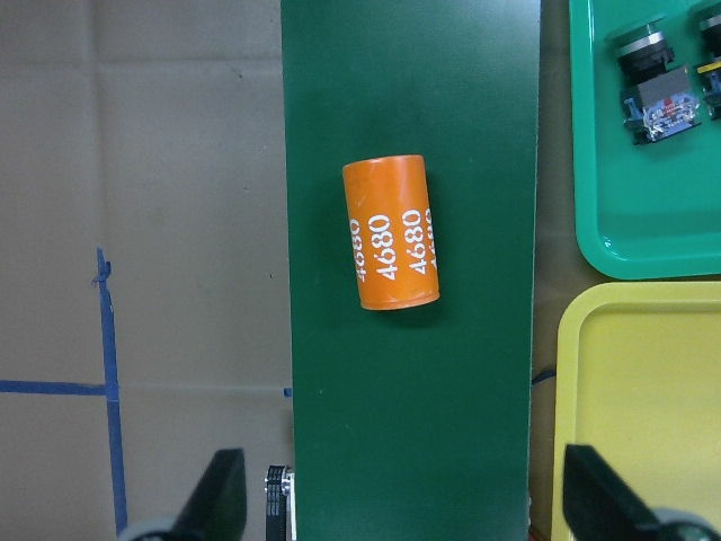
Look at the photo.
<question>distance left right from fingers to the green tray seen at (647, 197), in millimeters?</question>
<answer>right: 190</answer>
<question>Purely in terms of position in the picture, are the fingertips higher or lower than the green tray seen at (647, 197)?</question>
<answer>lower</answer>
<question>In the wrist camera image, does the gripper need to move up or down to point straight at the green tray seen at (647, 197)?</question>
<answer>up</answer>
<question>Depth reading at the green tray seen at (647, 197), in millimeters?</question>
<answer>370</answer>
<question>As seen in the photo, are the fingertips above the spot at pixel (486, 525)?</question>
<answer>yes</answer>
